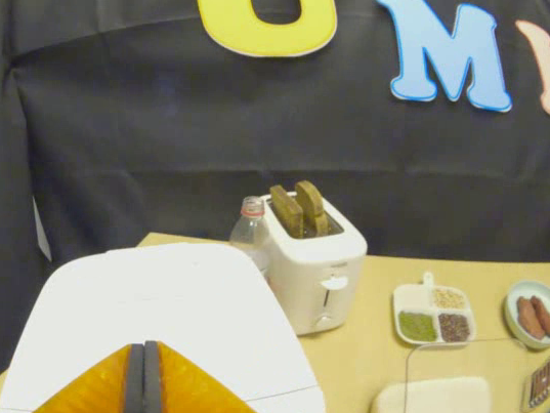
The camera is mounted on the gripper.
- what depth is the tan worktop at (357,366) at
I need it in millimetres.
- 431 mm.
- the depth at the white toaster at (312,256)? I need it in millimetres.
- 444 mm.
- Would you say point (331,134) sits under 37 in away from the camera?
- Yep.
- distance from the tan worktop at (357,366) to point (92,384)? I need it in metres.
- 0.437 m.
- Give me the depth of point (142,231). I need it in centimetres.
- 84.9 cm.
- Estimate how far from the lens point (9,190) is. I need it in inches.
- 24.4 in.
